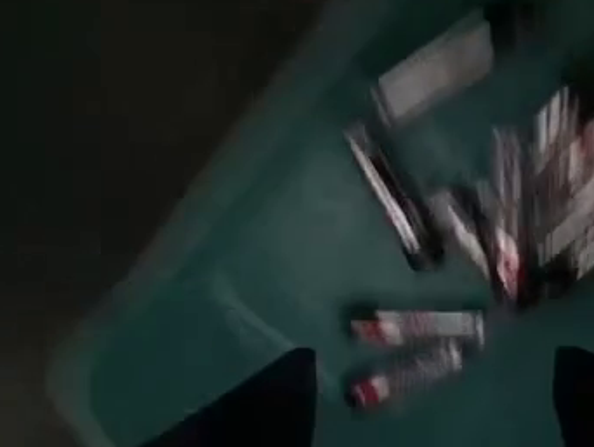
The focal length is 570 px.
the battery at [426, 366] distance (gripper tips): 7 centimetres
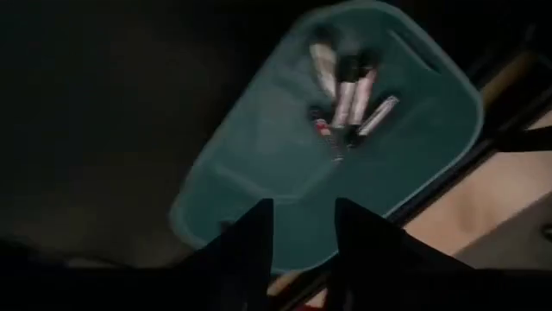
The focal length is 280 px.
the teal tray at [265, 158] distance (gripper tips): 9 centimetres
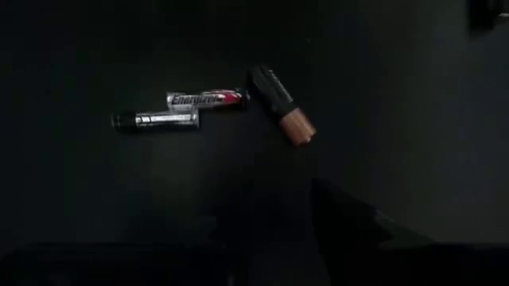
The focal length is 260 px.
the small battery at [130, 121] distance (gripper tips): 9 centimetres
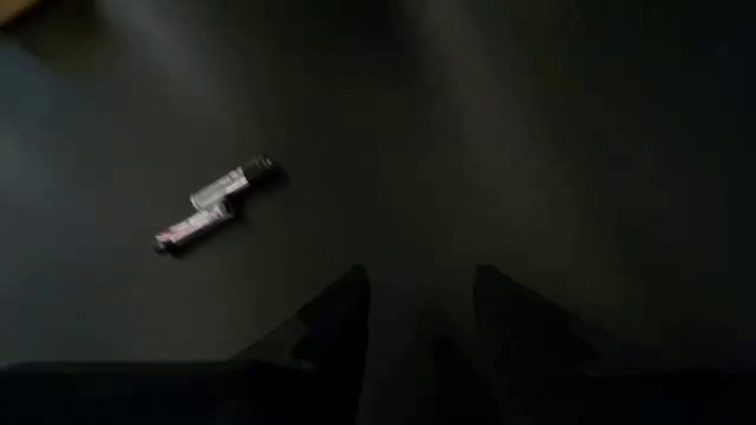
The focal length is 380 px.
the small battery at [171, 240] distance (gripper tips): 13 centimetres
